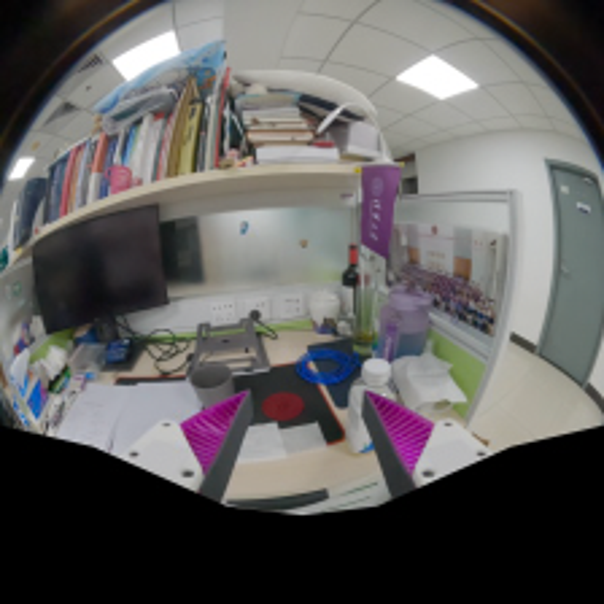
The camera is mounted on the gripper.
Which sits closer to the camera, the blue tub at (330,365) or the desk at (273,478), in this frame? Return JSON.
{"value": "desk"}
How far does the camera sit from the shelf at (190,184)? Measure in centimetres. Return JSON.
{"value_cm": 43.4}
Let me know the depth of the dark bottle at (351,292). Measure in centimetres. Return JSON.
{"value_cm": 75.2}
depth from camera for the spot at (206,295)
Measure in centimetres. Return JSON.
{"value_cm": 75.3}
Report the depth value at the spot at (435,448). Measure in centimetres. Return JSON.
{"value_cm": 6.7}
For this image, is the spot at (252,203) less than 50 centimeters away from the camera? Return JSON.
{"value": false}
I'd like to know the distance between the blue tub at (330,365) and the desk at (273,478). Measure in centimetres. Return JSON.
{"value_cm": 35.5}
